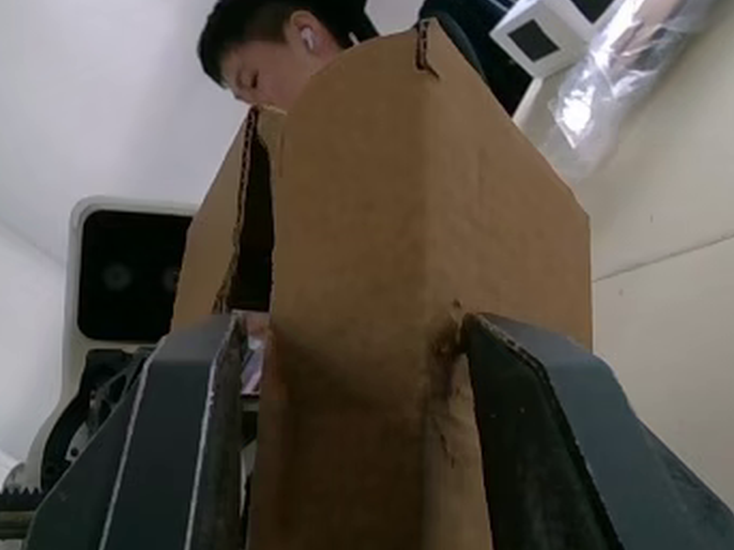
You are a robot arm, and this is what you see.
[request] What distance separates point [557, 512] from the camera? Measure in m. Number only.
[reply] 0.070
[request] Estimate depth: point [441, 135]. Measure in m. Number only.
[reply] 0.112
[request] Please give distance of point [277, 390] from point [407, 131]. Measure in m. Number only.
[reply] 0.037
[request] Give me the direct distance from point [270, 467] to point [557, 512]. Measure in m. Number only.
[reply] 0.042
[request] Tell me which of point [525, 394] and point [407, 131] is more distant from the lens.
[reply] point [407, 131]
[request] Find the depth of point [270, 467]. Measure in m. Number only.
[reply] 0.102
